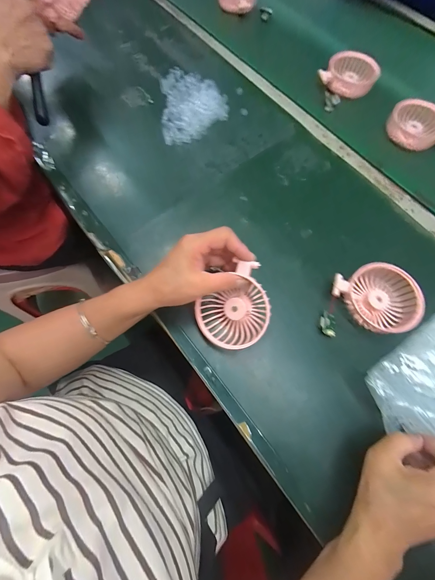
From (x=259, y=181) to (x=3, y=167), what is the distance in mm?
377

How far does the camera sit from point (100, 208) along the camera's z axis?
1.293ft

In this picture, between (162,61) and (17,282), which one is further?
(17,282)

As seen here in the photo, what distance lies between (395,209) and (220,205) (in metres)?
0.271

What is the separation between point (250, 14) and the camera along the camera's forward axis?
580 mm

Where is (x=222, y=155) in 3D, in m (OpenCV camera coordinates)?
(0.009, -0.227, 0.416)

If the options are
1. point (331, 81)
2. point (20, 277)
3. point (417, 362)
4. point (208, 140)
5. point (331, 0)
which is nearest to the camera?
point (417, 362)

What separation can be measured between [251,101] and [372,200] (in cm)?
29.1

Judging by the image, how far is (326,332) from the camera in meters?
0.316

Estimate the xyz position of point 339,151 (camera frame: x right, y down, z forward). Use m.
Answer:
(0.212, -0.241, 0.430)

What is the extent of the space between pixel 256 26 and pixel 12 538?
2.927 ft

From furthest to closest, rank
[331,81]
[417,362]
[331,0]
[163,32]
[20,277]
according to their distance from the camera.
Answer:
1. [331,0]
2. [20,277]
3. [163,32]
4. [331,81]
5. [417,362]

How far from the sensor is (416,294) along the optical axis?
320 millimetres

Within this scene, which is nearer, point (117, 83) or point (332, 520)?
point (332, 520)

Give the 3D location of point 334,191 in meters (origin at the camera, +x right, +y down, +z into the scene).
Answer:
(0.187, -0.157, 0.392)

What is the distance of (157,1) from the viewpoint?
0.563m

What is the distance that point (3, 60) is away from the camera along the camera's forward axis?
0.341m

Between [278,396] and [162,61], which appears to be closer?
[278,396]

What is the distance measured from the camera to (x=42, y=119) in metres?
0.388

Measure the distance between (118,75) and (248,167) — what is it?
0.331 m

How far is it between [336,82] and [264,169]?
25.7cm

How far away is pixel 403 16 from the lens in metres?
0.670

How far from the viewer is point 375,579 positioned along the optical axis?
0.219 m
